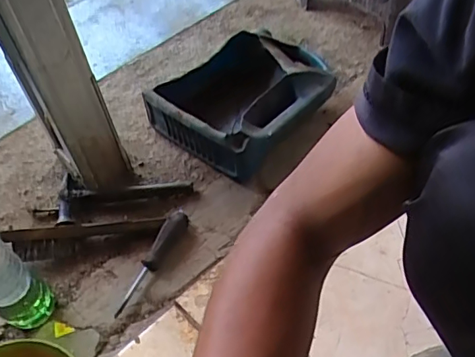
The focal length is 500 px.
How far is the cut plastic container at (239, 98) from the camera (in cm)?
81.9
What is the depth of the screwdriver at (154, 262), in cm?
70.5
